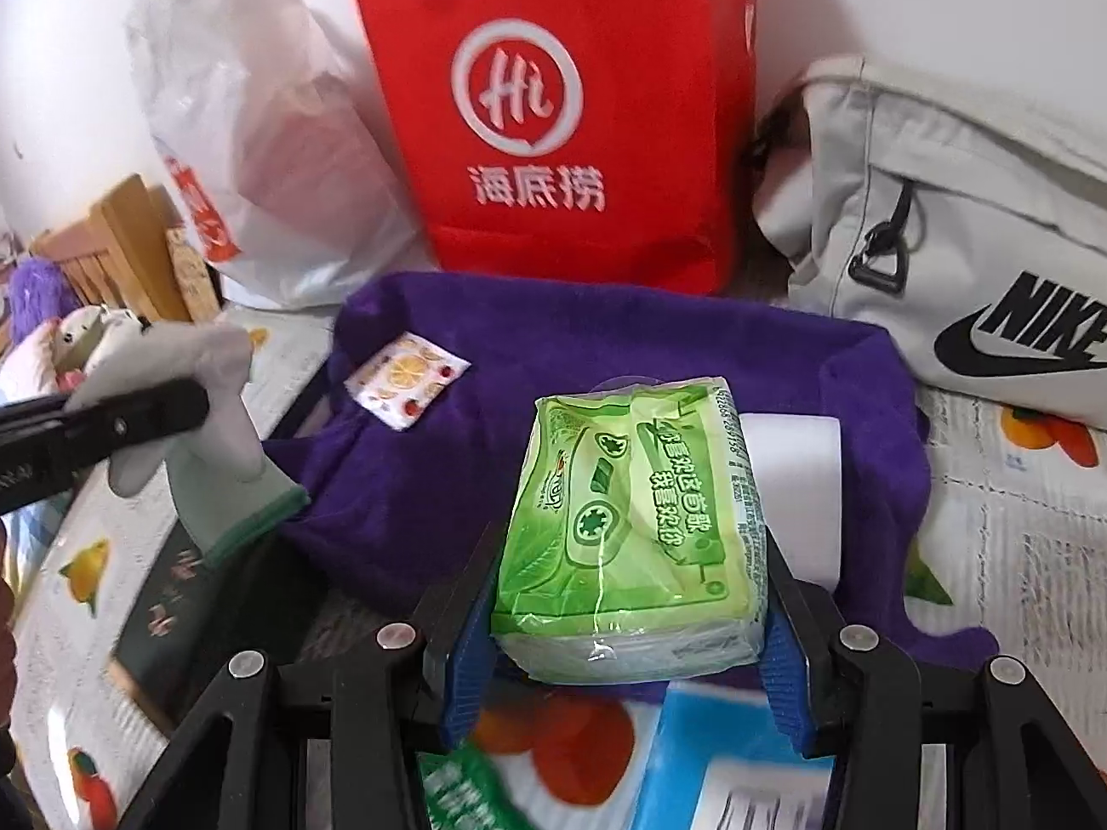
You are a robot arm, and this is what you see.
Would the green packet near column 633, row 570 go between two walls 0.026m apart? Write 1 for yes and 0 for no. 0
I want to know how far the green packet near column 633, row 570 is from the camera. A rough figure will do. ~4in
